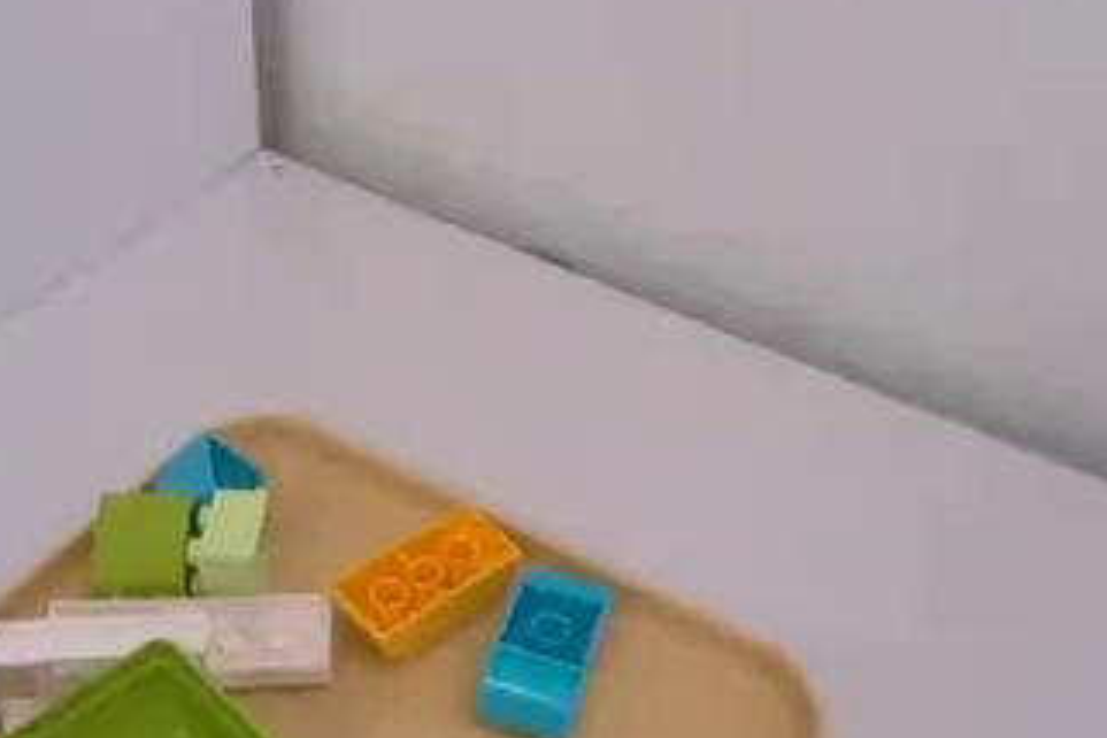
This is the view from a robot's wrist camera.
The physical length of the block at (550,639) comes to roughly 5.7 centimetres.
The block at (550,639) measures 3.5 centimetres across.
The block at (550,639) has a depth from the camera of 45.9 centimetres.
